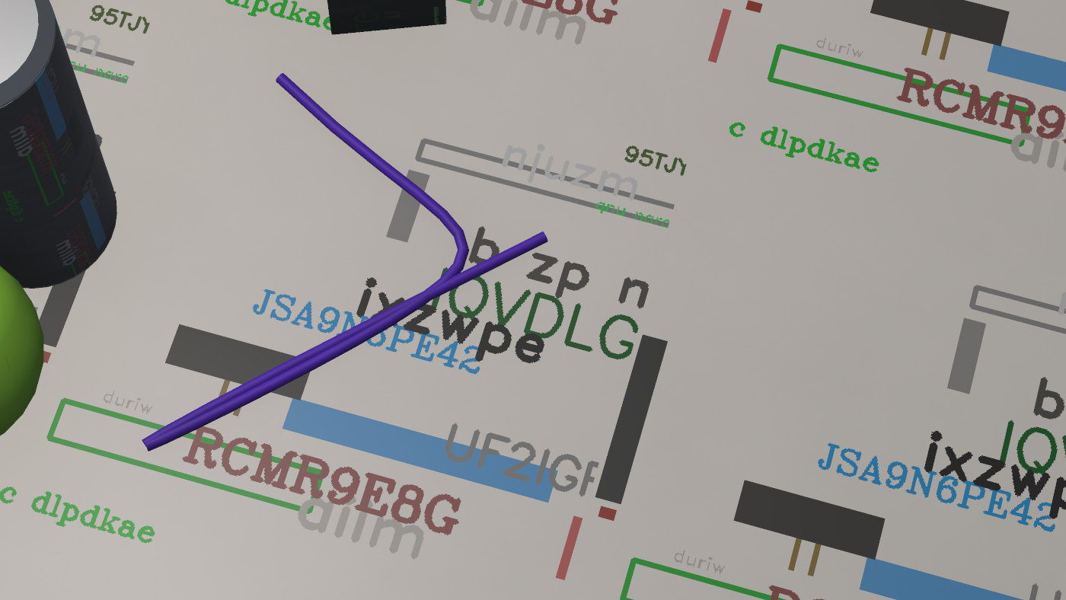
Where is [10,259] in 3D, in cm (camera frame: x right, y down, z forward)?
(-16.7, -1.3, 80.4)

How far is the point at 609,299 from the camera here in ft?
2.73

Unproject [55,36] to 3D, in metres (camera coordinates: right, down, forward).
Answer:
(-0.137, -0.076, 0.722)

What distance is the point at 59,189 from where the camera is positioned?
30.42 inches

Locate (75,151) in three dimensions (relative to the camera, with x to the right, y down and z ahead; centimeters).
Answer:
(-13.9, -4.5, 76.8)

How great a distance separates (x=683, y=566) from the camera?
797 millimetres

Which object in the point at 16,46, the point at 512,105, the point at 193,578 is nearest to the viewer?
the point at 16,46

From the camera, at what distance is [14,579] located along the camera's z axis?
0.79 m

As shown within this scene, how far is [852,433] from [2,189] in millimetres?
279

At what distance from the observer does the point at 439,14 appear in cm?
86.2

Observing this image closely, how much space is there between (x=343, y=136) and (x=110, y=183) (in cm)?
8.0

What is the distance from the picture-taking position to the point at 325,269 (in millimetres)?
834

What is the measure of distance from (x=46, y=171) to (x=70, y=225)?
4.1 centimetres

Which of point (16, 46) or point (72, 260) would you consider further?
point (72, 260)

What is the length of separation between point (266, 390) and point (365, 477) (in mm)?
43

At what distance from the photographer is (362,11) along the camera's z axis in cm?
85.4

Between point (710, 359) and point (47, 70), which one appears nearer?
point (47, 70)

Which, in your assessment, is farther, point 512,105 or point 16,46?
point 512,105

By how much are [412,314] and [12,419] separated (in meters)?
0.13

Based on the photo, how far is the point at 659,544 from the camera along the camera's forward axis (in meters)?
0.80

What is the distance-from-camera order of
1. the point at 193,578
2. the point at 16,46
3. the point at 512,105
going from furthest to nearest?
the point at 512,105
the point at 193,578
the point at 16,46

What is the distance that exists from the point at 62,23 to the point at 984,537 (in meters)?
0.36

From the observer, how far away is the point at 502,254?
83.3 cm
